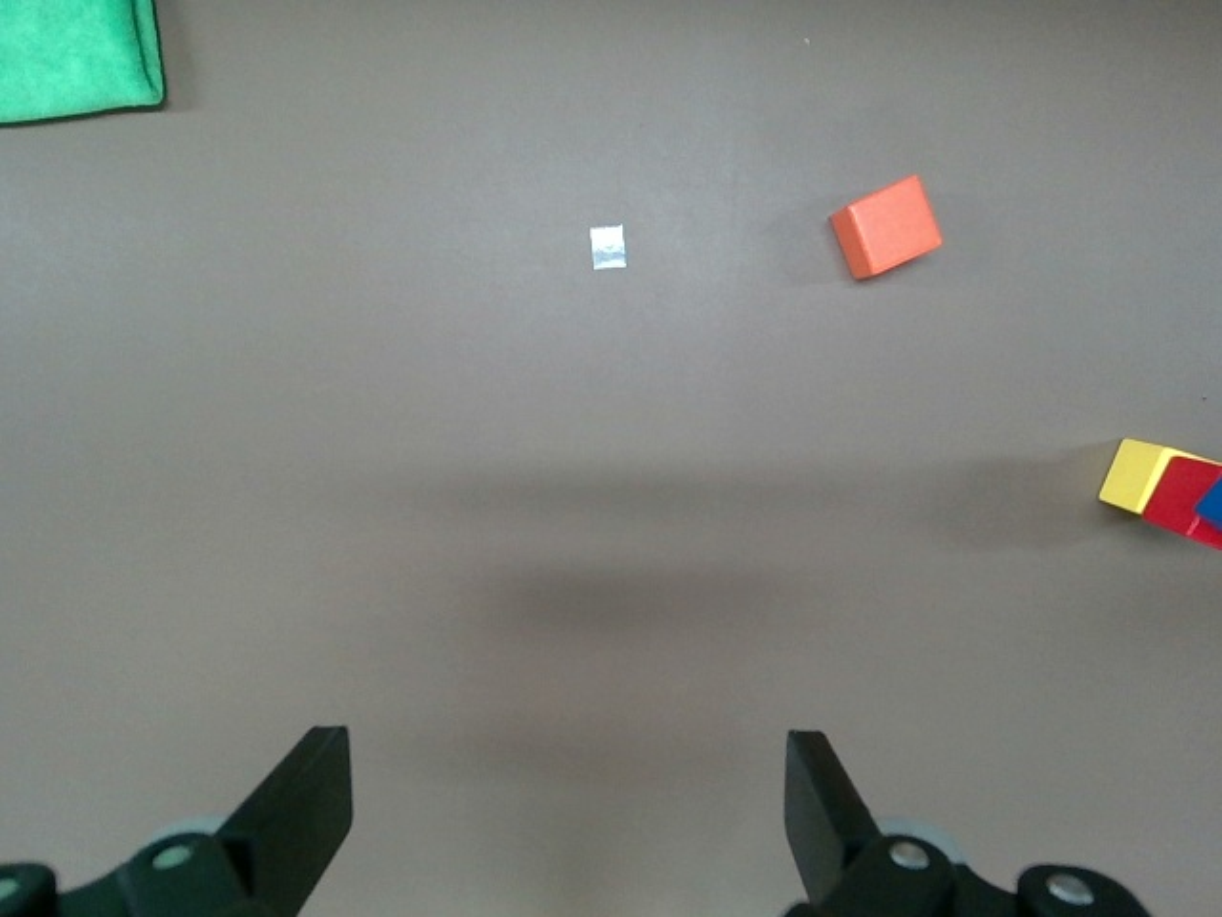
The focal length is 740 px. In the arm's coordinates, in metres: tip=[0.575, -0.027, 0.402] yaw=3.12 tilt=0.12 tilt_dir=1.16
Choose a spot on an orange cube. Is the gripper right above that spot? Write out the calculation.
Orange cube: at (888, 228)
Spot straight below the gripper: (628, 440)
Offset right in the image ≈ 0.174 m
Offset up in the image ≈ 0.147 m
Image right, in the arm's axes = (cos(yaw), sin(yaw)) = (cos(3.12), sin(3.12)) = (-1.000, 0.022)
Image up, in the arm's axes = (-sin(yaw), cos(yaw)) = (-0.022, -1.000)
Move = offset right × image right + offset up × image up = 0.174 × (-1.000, 0.022) + 0.147 × (-0.022, -1.000) = (-0.177, -0.143) m
Goal = tip + move = (0.575, -0.027) + (-0.177, -0.143) = (0.398, -0.170) m
Distance to move = √((-0.177)² + (-0.143)²) = 0.228 m
Lined up (within 0.02 m)? 0.228 ≥ 0.02, so no
